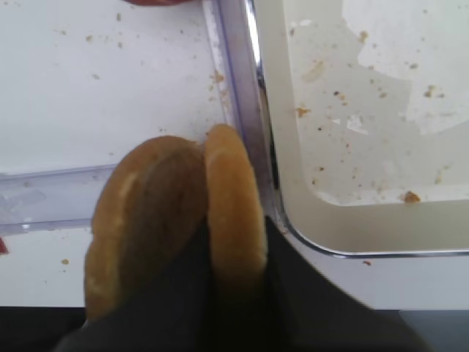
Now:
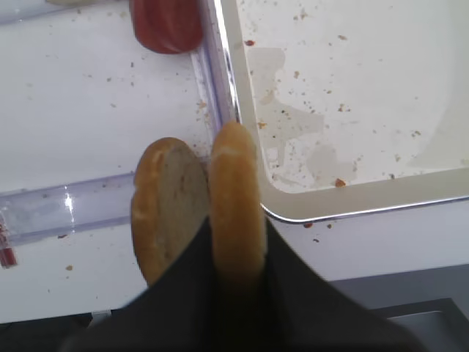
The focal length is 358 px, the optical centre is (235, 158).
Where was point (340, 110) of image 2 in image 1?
[427, 95]
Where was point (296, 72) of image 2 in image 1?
[363, 33]
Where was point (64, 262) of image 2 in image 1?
[59, 255]
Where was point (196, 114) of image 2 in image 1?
[208, 91]
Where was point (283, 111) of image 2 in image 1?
[336, 93]
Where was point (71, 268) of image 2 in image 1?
[67, 262]
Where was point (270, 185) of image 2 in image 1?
[308, 192]
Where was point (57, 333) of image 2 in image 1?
[60, 322]
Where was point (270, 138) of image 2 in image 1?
[313, 130]
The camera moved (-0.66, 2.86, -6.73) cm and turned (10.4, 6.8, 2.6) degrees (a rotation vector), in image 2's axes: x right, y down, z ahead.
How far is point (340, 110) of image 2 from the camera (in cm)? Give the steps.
Same point in image 1: (427, 95)
Lens distortion: small
Without the rotation = (427, 95) rotated by (-10.4, -6.8, -2.6) degrees = (371, 155)
Parallax in y = 155 − 110 = 45 px
Pixels from centre = 155 − 158 = -3 px
Depth = (focal length × move down − pixels from centre × move ahead) / parallax = (358 × 2.86 − (-3) × (-6.73)) / 45 = (1023.88 − 20.19) / 45 = 1003.69 / 45 = 22.3 cm
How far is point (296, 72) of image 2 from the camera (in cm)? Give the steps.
Same point in image 1: (363, 33)
Lens distortion: small
Without the rotation = (363, 33) rotated by (-10.4, -6.8, -2.6) degrees = (308, 101)
Parallax in y = 101 − 72 = 29 px
Pixels from centre = 101 − 158 = -57 px
Depth = (focal length × move down − pixels from centre × move ahead) / parallax = (358 × 2.86 − (-57) × (-6.73)) / 29 = (1023.88 − 383.61) / 29 = 640.27 / 29 = 22.1 cm
